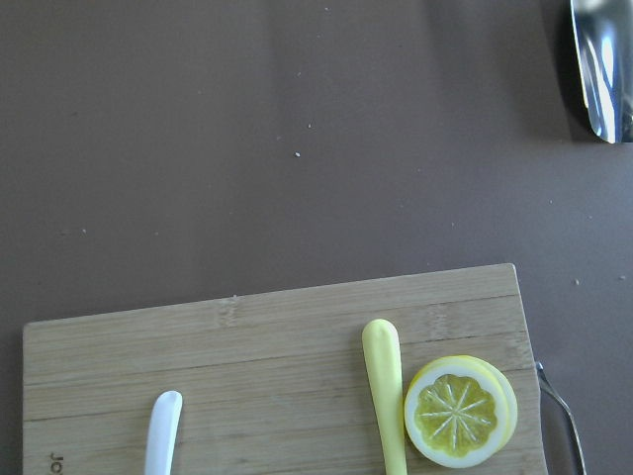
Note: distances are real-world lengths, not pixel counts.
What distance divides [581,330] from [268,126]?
0.831 feet

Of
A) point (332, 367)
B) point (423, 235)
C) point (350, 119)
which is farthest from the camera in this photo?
point (350, 119)

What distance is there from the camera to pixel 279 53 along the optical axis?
13.70 inches

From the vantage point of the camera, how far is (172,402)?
0.284 meters

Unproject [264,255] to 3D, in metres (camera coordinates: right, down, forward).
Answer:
(-0.037, 0.014, 0.319)

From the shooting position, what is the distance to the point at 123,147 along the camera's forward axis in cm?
34.4

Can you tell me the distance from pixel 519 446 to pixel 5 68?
0.461 metres

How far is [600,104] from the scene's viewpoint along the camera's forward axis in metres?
0.303

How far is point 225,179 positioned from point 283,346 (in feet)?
0.418

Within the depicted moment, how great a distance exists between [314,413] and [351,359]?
4.0cm

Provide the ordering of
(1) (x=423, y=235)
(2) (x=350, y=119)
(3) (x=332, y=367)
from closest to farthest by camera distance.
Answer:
(3) (x=332, y=367) < (1) (x=423, y=235) < (2) (x=350, y=119)

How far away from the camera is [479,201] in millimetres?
314

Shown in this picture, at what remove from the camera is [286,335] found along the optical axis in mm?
292

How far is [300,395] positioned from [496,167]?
0.202 meters

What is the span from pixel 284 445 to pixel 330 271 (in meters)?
0.113

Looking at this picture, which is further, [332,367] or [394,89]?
[394,89]

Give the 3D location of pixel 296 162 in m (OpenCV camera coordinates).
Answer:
(-0.016, -0.053, 0.331)

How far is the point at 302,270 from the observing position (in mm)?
315

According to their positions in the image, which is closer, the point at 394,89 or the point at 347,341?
the point at 347,341

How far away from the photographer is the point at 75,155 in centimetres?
34.6

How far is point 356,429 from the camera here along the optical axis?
0.912 feet

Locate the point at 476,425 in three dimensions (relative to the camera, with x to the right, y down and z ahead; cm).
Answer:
(9.1, 10.8, 26.2)
